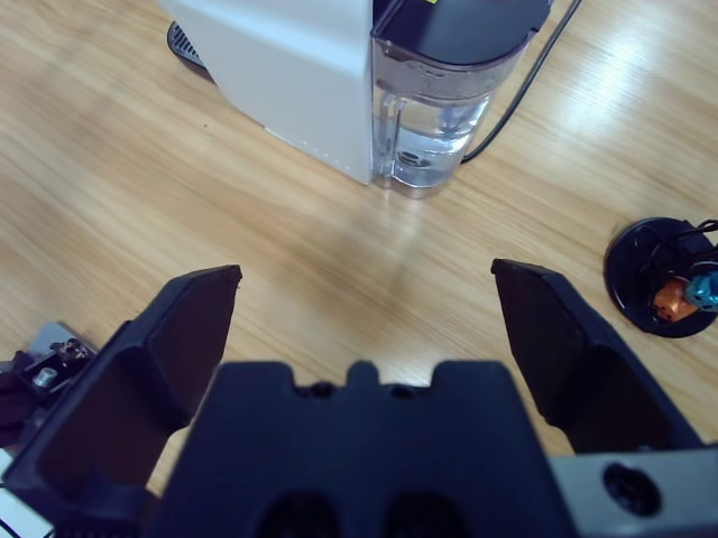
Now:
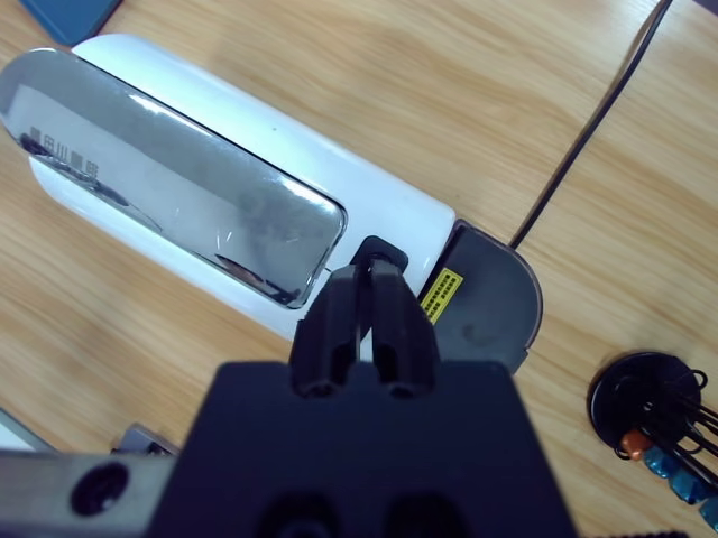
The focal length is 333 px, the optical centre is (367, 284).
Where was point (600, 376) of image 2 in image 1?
[614, 246]
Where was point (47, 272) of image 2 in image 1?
[8, 150]
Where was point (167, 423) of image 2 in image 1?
[100, 319]
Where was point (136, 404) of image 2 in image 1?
[65, 296]
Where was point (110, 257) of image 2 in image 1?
[81, 131]
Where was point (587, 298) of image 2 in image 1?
[585, 167]
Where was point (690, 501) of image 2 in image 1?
out of view
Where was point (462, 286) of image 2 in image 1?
out of view
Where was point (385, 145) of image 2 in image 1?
hidden
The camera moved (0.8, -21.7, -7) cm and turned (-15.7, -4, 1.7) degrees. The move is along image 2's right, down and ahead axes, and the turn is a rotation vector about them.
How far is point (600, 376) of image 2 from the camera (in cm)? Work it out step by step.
In image 1: (614, 246)
Lens distortion: small
With the camera's turn undone = (614, 246) rotated by (15.7, 4, -1.7) degrees = (671, 133)
Parallax in y = 133 - 376 = -243 px
Pixels from centre = 133 - 284 = -151 px
Depth = (focal length * move down - pixels from centre * move ahead) / parallax = (333 * (-21.7) - (-151) * (-7)) / (-243) = (-7226.1 - 1057) / (-243) = -8283.1 / (-243) = 34.1 cm
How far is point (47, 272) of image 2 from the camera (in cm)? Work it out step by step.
In image 1: (8, 150)
Lens distortion: too large to triangulate
Estimated depth ~ 39.6 cm
